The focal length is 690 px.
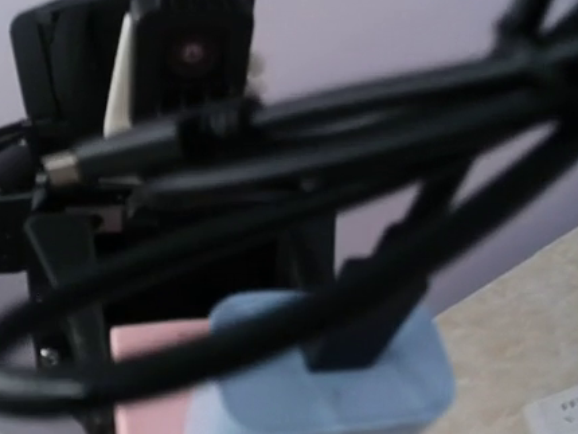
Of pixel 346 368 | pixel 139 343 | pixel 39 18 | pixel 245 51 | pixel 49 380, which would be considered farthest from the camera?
pixel 39 18

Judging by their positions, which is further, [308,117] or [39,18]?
[39,18]

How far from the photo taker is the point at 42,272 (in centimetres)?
20.3

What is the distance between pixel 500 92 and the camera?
67 mm

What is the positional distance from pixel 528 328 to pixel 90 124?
1.671 feet

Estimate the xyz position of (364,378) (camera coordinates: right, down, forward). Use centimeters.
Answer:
(1.3, 2.7, 11.1)

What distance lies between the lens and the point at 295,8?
2.226 ft

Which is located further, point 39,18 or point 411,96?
point 39,18

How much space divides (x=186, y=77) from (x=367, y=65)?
1.763ft

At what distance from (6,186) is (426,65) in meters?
0.52

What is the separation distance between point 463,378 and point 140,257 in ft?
1.98

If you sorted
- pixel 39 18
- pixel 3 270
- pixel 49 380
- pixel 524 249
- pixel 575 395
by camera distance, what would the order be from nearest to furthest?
pixel 49 380 → pixel 39 18 → pixel 3 270 → pixel 575 395 → pixel 524 249

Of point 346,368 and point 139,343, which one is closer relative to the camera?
point 346,368

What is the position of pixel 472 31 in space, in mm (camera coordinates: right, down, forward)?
(203, -204, 732)

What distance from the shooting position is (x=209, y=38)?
191 mm

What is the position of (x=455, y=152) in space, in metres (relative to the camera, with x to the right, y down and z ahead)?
(0.017, -0.007, 0.071)

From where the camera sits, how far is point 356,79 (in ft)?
2.33

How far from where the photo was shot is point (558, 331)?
630 mm

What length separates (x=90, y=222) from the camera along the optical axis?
0.21 metres

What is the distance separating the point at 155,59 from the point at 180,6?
1.8cm

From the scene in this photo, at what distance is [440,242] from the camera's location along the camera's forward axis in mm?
64

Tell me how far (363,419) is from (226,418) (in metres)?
0.02

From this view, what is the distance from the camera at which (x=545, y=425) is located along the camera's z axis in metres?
0.46
